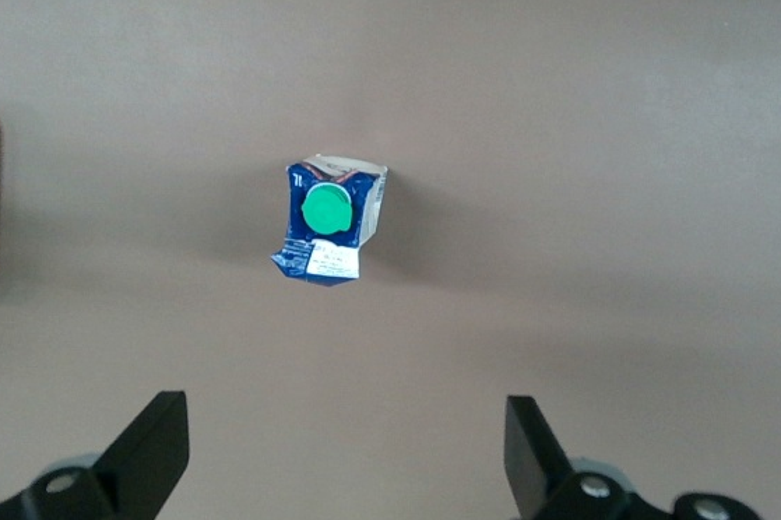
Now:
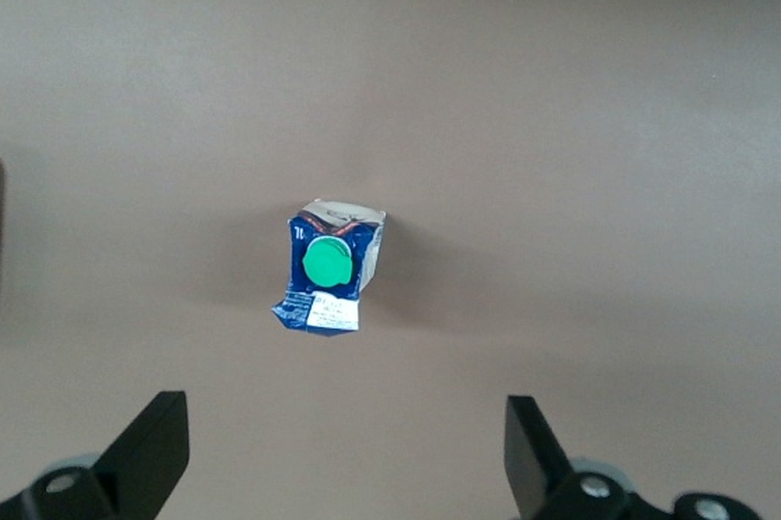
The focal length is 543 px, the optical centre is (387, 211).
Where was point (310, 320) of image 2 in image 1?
[310, 268]
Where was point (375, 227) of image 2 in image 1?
[375, 177]
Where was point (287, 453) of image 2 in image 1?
[290, 409]
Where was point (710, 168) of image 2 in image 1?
[720, 120]
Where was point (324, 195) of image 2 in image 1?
[325, 150]
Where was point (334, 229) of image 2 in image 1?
[334, 179]
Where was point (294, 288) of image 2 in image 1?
[293, 236]
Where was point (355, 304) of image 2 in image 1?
[355, 251]
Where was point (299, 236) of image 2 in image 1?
[298, 183]
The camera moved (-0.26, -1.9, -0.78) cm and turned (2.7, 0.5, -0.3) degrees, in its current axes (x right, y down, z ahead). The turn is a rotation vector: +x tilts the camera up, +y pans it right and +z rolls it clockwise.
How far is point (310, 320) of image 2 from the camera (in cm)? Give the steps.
Match in image 1: (310, 268)
Lens distortion: small
With the camera's turn undone = (310, 268) rotated by (-2.7, -0.5, 0.3) degrees = (304, 294)
Parallax in y = 294 - 320 = -26 px
Pixels from centre = 294 - 211 = 83 px
Depth = (focal length · move down - pixels from centre · move ahead) / parallax = (543 · (-1.9) - 83 · (-0.78)) / (-26) = (-1031.7 - (-64.74)) / (-26) = -966.96 / (-26) = 37.2 cm
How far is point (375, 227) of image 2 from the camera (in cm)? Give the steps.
Match in image 1: (375, 177)
Lens distortion: small
With the camera's turn undone = (375, 177) rotated by (-2.7, -0.5, 0.3) degrees = (370, 203)
Parallax in y = 203 - 227 = -24 px
Pixels from centre = 203 - 211 = -8 px
Depth = (focal length · move down - pixels from centre · move ahead) / parallax = (543 · (-1.9) - (-8) · (-0.78)) / (-24) = (-1031.7 - 6.24) / (-24) = -1037.94 / (-24) = 43.2 cm
